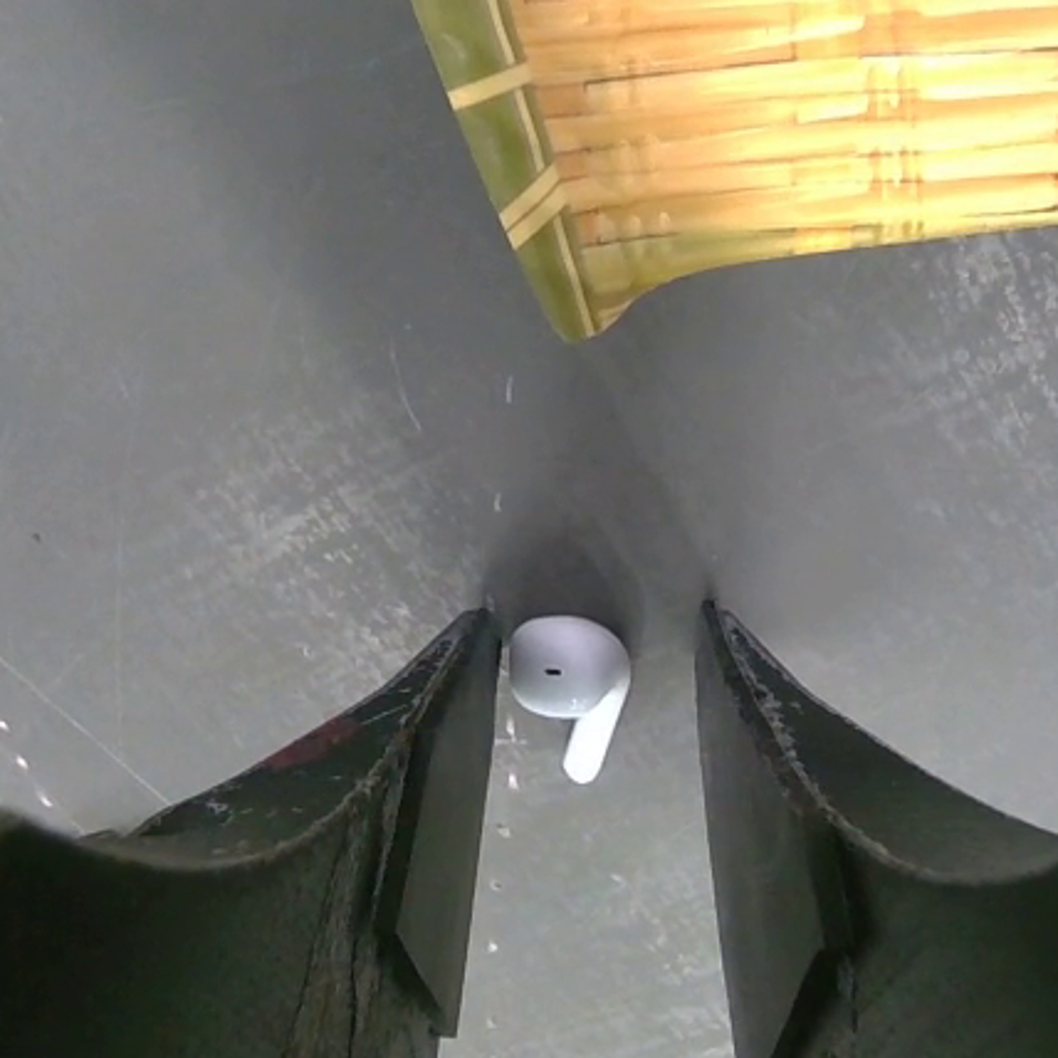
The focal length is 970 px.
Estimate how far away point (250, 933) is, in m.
0.046
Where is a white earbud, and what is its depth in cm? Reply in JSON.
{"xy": [567, 661], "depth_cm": 14.7}
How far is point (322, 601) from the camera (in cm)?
15.3
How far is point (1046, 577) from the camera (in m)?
0.144
